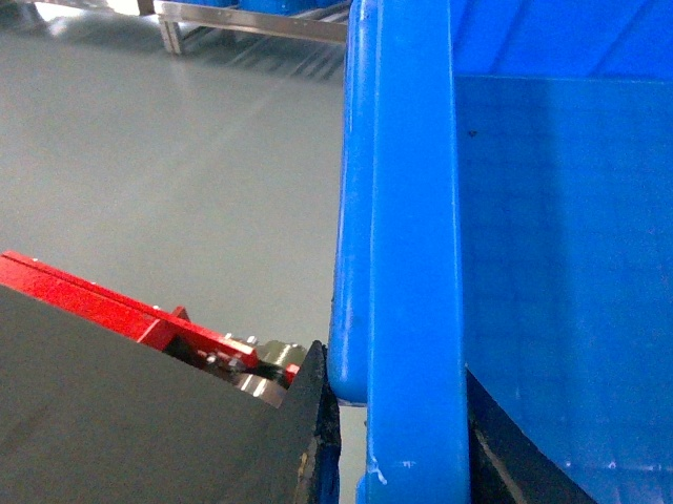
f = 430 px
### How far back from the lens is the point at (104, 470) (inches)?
about 13.2 in

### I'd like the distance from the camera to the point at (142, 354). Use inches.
about 16.0 in

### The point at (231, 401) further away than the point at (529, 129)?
yep

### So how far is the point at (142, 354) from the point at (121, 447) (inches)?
about 3.5 in

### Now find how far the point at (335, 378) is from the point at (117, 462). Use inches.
about 13.9 in

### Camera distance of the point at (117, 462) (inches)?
about 13.4 in

